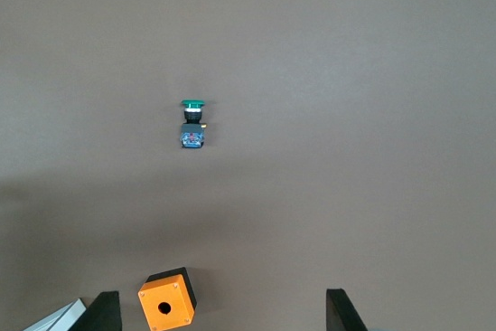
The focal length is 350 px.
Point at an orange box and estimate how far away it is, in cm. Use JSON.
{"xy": [167, 298], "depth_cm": 58.5}
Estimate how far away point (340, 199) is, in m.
0.615
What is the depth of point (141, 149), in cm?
61.2
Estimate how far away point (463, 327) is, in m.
0.644
